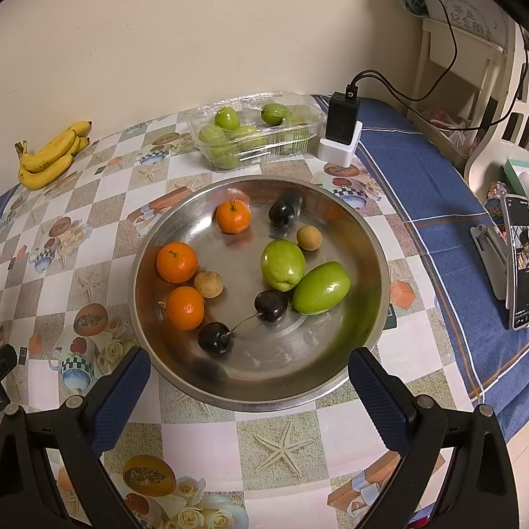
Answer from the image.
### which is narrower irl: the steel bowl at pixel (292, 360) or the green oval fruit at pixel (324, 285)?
green oval fruit

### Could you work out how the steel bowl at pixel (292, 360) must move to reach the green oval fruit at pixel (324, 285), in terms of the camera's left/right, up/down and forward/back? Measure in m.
right 0.024, up 0.064, back 0.007

